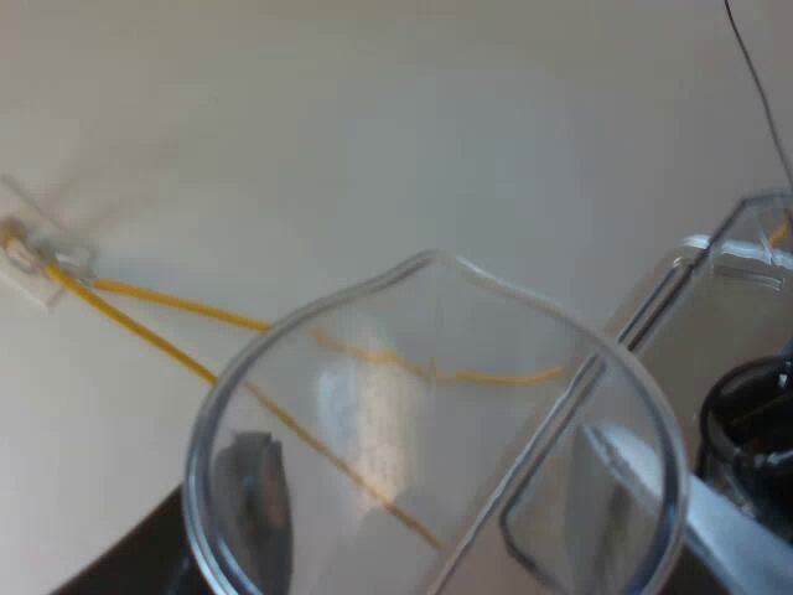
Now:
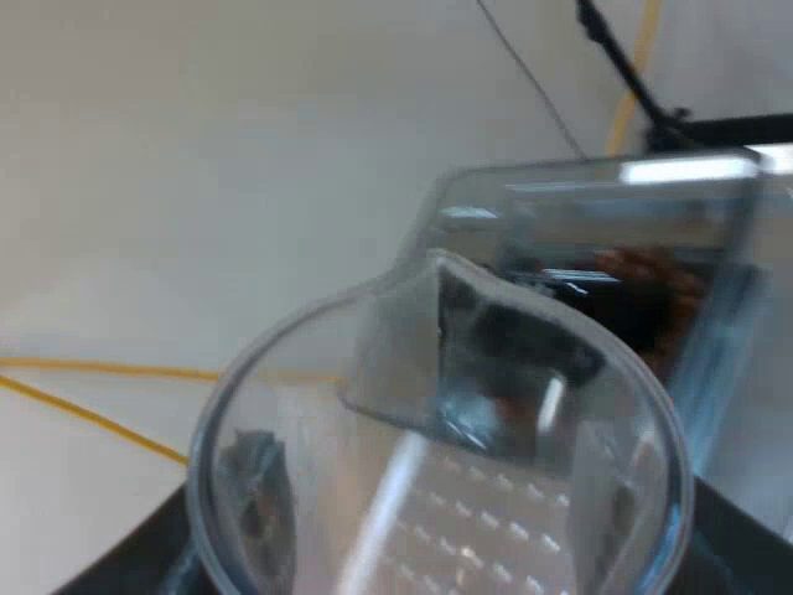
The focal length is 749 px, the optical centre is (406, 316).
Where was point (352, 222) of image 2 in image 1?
[513, 206]
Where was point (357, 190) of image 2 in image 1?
[527, 170]
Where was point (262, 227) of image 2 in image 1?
[413, 192]
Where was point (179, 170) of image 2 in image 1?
[338, 112]
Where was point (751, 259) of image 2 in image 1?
out of view
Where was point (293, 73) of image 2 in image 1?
[487, 24]
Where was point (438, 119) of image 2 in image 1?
[639, 105]
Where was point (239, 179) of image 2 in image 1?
[401, 134]
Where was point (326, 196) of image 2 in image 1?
[491, 171]
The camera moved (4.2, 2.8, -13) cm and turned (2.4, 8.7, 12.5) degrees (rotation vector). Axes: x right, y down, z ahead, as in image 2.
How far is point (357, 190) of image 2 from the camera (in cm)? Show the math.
Same point in image 1: (527, 170)
Lens distortion: small
With the camera's turn undone = (527, 170) rotated by (-2.4, -8.7, -12.5) degrees = (382, 193)
Parallax in x = 382 - 357 = 25 px
Pixels from centre = 382 - 406 = -24 px
Depth = (focal length · move right - pixels from centre · move ahead) / parallax = (749 · 4.2 - (-24) · (-13)) / 25 = (3145.8 - 312) / 25 = 2833.8 / 25 = 113.4 cm
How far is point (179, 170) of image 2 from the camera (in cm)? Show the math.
Same point in image 1: (338, 112)
Lens distortion: small
With the camera's turn undone = (338, 112) rotated by (-2.4, -8.7, -12.5) degrees = (182, 172)
Parallax in x = 182 - 179 = 3 px, too small to triangulate
Depth by eye ≈ 99.4 cm
